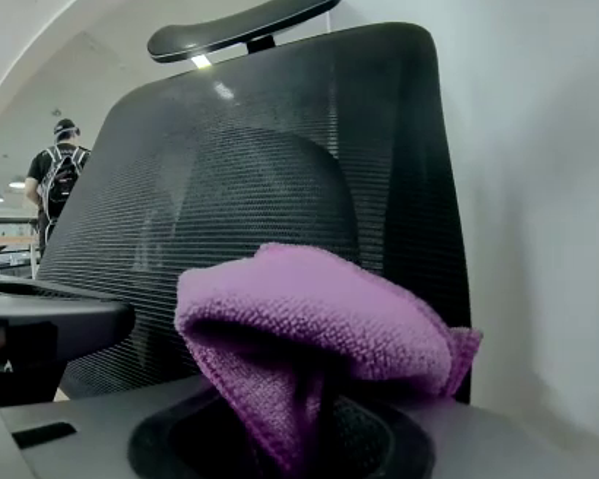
Along the viewing direction, how far away is the spot at 310,438 (millimeters)? A rough figure will do. Digits only.
52

Checking: how far is the spot at 127,414 from my camera right now (millimeters)? A rough figure will do. Digits only.
31

Tell me the distance from the viewpoint to the spot at 170,399. Use millimeters. A rough figure will do. Digits only.
41

Give the depth of the spot at 300,425 relative to the camera. Use millimeters. A rough figure will do. Digits only.
52

what is distance between the spot at 284,370 and the spot at 310,438
Use millimeters. A rough figure will do. Digits only.
25

What's the straight distance from the spot at 170,399 over to the spot at 127,414 (millimeters)? A rough figure will do. Digits only.
11

